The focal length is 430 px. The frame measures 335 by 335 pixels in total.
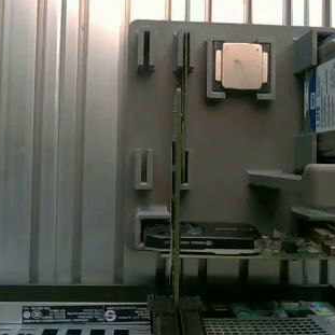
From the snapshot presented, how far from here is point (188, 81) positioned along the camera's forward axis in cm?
39.8

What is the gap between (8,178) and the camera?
0.392 meters

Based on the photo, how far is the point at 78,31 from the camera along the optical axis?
398mm

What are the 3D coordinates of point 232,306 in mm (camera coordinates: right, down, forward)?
(58, 124, 385)

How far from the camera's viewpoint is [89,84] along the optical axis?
1.308ft

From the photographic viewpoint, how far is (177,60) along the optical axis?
1.245 ft

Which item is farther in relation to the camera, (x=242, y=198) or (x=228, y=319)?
(x=242, y=198)

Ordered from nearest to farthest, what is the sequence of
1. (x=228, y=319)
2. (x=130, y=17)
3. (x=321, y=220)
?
(x=228, y=319) < (x=321, y=220) < (x=130, y=17)

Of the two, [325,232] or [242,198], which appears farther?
[242,198]

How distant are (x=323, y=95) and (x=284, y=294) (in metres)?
0.186

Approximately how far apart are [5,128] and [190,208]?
7.39 inches

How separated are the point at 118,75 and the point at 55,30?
0.242 ft

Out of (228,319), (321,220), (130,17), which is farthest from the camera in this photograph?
(130,17)

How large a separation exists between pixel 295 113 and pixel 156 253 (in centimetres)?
18.9

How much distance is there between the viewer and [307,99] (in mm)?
394

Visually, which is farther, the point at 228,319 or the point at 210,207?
the point at 210,207

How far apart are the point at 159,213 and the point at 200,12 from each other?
0.653ft

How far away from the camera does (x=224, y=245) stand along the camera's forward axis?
1.082ft

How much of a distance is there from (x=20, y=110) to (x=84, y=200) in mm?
103

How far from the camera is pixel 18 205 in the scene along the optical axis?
0.393 metres

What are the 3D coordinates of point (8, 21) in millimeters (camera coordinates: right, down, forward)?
(-151, -138, 392)

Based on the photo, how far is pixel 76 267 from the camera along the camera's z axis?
397 millimetres

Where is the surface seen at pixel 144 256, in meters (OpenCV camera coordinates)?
(-0.022, 0.084, 0.404)
